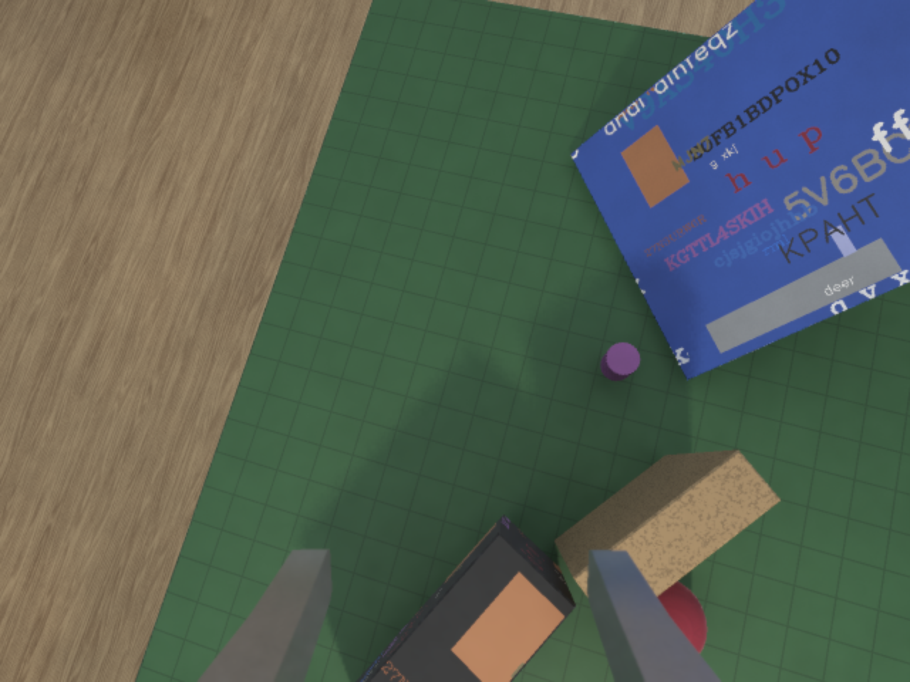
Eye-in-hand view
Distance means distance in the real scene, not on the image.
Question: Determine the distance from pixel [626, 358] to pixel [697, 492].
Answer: 10.5 cm

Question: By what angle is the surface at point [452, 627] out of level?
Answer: 0°

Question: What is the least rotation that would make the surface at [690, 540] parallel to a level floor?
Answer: 0°

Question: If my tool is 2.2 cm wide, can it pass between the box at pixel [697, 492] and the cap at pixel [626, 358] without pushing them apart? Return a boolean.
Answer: True

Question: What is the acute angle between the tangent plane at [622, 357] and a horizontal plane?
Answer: 0°

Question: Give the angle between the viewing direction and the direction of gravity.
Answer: 13°

